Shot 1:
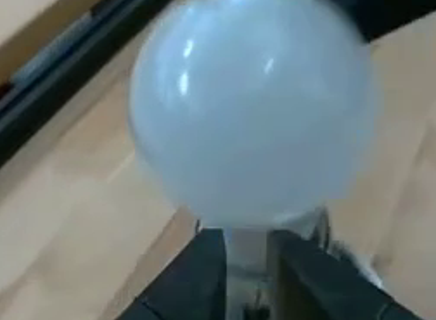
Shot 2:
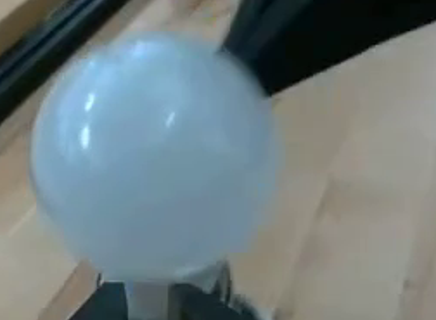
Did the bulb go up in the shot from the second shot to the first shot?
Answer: yes
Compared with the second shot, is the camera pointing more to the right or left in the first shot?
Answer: left
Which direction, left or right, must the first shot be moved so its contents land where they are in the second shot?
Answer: left
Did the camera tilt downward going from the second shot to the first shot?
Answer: yes
